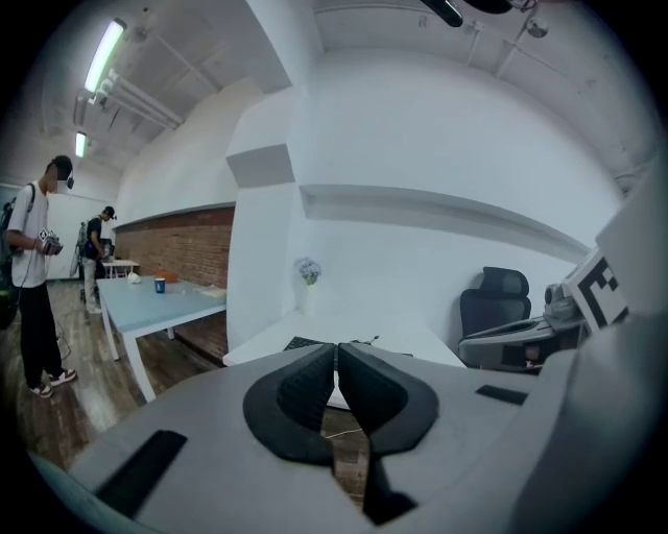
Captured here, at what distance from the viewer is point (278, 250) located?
77.6cm

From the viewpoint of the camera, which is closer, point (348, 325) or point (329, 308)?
point (348, 325)

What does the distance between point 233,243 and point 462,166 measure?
1379mm

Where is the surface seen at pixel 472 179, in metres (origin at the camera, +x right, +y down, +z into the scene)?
(0.738, -0.462, 0.627)

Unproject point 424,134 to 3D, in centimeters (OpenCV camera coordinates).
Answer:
(50.2, -74.6, 66.6)

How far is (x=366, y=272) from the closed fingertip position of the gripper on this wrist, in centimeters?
79.1

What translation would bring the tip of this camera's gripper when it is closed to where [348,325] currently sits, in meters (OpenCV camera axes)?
(0.055, 0.252, 0.649)

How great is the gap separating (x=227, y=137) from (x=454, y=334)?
222.9 cm

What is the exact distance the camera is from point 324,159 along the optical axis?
30.03 inches

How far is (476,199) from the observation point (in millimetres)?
625

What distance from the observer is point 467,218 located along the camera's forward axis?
0.78 m

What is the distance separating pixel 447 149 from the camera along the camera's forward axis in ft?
2.12

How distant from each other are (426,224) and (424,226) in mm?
19

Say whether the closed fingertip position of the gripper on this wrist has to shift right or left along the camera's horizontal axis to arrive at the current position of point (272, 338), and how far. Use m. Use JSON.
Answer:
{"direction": "left", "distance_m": 0.244}

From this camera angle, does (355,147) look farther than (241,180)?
No

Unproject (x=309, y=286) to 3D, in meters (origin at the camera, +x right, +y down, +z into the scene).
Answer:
(-0.139, 0.112, 0.827)

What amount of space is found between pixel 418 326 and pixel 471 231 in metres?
0.67

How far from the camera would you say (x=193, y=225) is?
114.8cm

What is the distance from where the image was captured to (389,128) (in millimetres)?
699

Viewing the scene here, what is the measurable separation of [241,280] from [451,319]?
49.20 inches

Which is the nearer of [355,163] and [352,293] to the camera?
[355,163]

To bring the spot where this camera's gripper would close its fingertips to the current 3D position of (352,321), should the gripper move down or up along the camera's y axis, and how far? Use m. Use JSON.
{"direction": "down", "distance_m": 0.253}

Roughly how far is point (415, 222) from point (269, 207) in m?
0.82

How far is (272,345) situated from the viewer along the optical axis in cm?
49.4

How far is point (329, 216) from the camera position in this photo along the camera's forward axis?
924 mm
